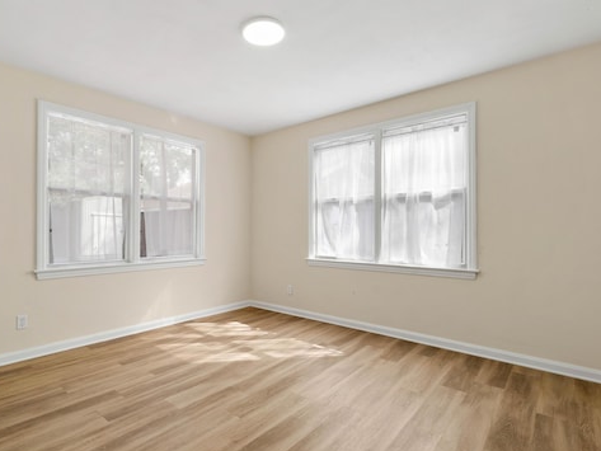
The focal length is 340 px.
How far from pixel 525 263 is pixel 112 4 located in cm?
392

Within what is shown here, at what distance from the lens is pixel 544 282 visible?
3.23 m

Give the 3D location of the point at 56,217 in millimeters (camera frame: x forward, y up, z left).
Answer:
(3296, 76, 2504)

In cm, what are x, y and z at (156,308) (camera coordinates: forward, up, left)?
(412, -103, 180)

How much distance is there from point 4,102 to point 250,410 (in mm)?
3417

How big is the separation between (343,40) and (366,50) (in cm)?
27

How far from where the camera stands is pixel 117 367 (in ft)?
9.50

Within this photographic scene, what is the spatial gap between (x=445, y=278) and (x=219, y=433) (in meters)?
2.71

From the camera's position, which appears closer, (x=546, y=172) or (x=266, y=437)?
(x=266, y=437)

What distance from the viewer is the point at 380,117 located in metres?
4.22

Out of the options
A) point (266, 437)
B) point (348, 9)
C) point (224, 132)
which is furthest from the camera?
point (224, 132)

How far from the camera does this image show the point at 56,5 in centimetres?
222

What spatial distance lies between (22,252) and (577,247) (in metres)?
4.91

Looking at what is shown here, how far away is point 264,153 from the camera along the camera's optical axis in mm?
5366

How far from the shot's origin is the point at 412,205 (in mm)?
3998

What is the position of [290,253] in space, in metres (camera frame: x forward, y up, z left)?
(5.03, -0.41, 0.17)

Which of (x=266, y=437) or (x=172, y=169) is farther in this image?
(x=172, y=169)

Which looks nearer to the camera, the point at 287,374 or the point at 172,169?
the point at 287,374

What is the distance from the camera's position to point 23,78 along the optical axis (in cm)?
303

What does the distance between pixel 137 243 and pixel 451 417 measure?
3.50 m

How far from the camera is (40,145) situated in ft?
10.2

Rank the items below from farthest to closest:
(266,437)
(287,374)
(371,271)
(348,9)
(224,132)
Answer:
(224,132), (371,271), (287,374), (348,9), (266,437)

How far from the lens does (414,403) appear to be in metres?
2.54
